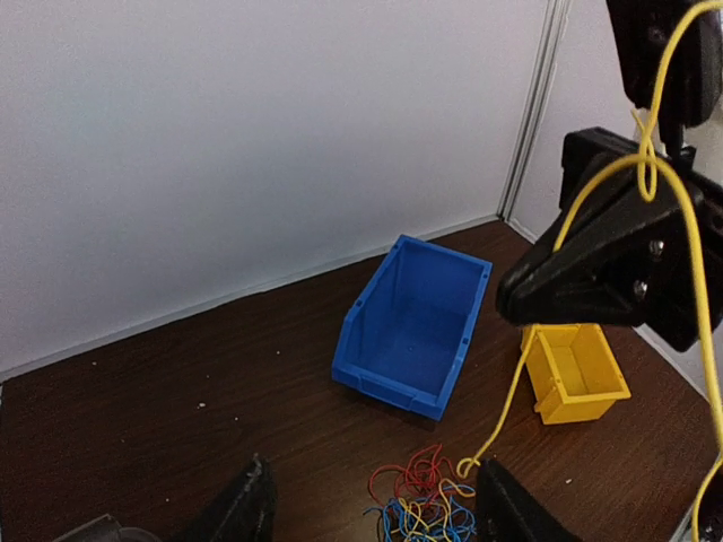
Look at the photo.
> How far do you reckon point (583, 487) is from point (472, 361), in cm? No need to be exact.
25 cm
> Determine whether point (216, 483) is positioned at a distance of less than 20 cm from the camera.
no
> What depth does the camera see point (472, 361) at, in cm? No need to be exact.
56 cm
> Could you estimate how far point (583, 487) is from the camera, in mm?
404 mm
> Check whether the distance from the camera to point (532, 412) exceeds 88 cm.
no
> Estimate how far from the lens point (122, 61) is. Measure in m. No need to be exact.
0.34 m
